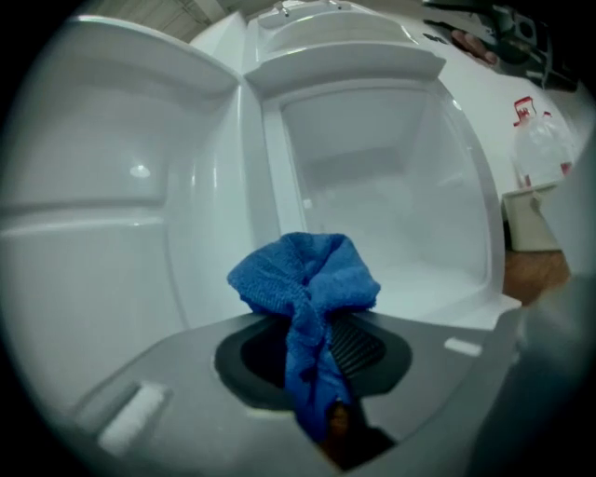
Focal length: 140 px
### How much is the distance from the open cabinet at (392,187) to the spot at (413,283)? A rough figure will do. Tell me briefly.
About 24 centimetres.

### How far is the open cabinet at (392,187) from where the picture was taken? A rough figure will do. Tell me briefly.
28 centimetres or so.

### Tell me the distance between the camera and the spot at (424,265). A rough figure will do. Tell me briefly.
Roughly 28 centimetres from the viewpoint.

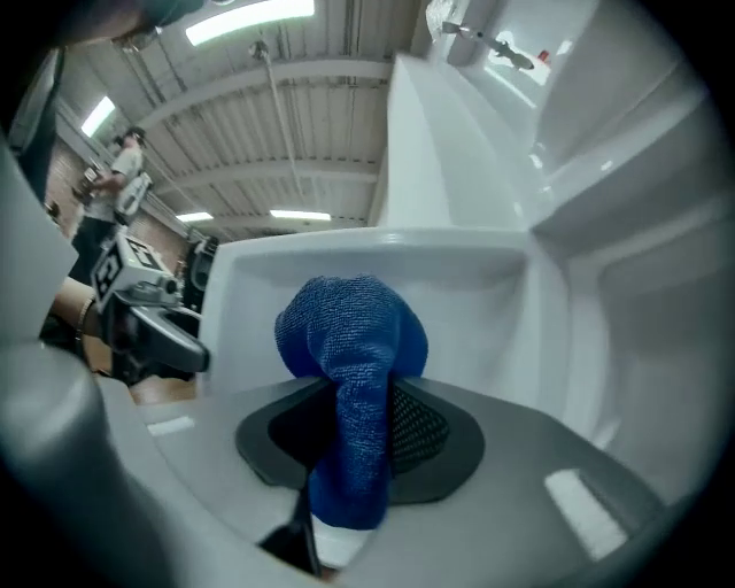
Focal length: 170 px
### How much is the distance from the cloth at (351,346) to the spot at (223,249)? A rough figure will do. Tell me briefly.
About 16 centimetres.

### How far is the spot at (223,249) from where the picture was taken? A rough figure will do. Tell me briefly.
14 centimetres or so.

### Tell me the distance between the camera and the spot at (331,192). A rough figure will do. Tell me briefly.
Roughly 321 centimetres from the viewpoint.

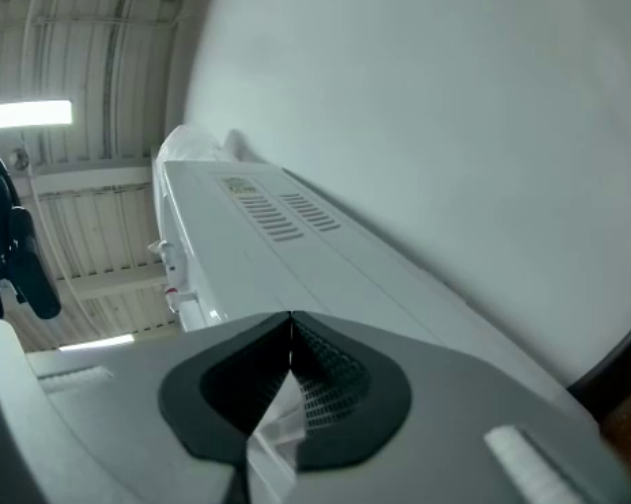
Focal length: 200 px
### How much is the distance from the spot at (374,113) to the spot at (185,196)? A rough figure will do. Tell me briefly.
About 33 centimetres.

### How far is the spot at (131,144) from where the picture was taken? A rough figure will do. Tell me briefly.
146 centimetres or so.

### Tell me the distance between the camera and the spot at (185,196). A rough figure will do. Tell me briefly.
Roughly 25 centimetres from the viewpoint.

